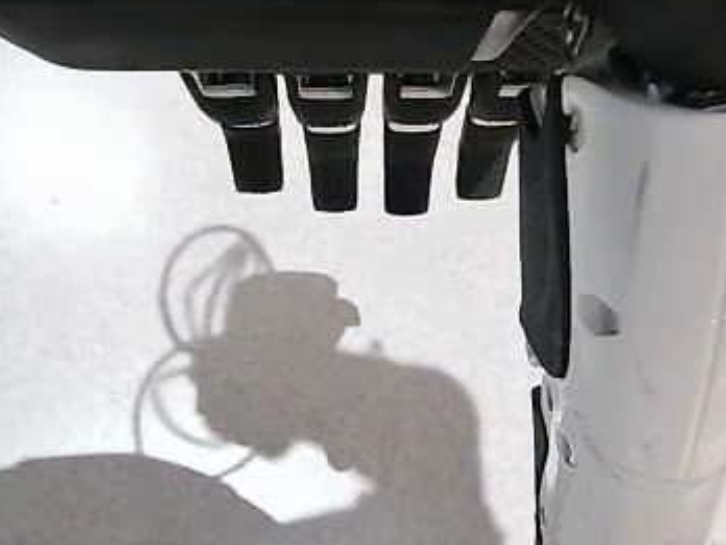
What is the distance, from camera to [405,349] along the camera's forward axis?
535 mm

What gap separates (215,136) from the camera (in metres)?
0.56

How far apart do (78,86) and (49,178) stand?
3.26 inches

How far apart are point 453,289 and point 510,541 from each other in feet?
0.64

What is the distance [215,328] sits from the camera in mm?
514

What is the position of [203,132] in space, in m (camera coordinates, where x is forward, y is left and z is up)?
(0.560, 0.132, 0.115)

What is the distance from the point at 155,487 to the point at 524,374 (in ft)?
0.95

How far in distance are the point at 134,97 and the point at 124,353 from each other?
21.2 cm

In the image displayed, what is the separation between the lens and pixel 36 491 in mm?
463

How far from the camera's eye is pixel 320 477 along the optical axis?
1.622 ft

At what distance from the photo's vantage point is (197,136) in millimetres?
558

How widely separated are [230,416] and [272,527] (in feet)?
0.27

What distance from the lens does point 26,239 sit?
0.51 meters

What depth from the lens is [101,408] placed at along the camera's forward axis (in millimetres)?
485

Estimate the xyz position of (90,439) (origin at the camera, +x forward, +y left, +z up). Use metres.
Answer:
(0.478, 0.188, -0.115)

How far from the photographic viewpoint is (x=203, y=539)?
1.541 feet

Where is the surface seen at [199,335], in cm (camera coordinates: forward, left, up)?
(51.2, 12.3, -4.7)

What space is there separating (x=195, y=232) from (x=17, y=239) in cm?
12.7
